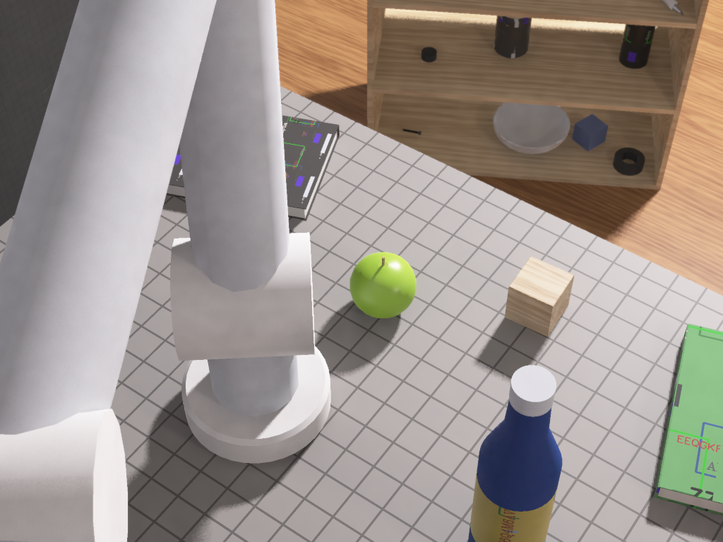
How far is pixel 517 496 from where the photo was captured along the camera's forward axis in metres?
0.853

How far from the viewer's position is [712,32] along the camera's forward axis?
254.0cm

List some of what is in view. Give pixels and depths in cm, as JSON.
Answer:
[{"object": "cube", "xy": [539, 296], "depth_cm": 109.1}]

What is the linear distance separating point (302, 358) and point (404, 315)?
0.124m

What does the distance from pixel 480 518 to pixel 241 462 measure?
23.0cm

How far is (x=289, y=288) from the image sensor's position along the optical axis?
0.911m

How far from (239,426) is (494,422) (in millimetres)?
223

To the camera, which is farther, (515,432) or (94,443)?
(515,432)

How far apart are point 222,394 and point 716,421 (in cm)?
42.3

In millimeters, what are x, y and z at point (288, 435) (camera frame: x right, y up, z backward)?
(-61, -138, -1009)

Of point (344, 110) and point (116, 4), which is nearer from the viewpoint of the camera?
point (116, 4)

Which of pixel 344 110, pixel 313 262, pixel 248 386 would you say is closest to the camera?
pixel 248 386

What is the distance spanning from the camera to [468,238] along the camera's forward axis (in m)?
1.199

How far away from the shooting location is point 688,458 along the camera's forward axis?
1.009m

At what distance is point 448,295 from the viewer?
1.151m

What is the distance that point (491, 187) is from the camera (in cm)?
124.5

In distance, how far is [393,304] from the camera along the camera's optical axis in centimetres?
109.8

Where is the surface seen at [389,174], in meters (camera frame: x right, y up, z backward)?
(0.029, 0.101, -1.258)
